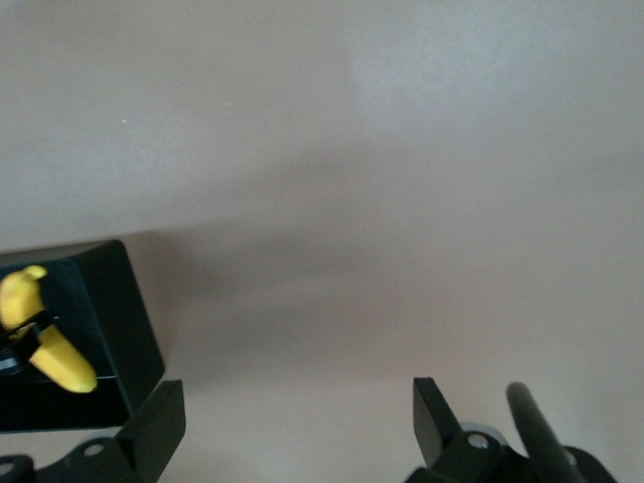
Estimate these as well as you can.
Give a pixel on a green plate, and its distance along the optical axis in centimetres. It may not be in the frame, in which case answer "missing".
missing
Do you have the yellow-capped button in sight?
no
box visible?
yes
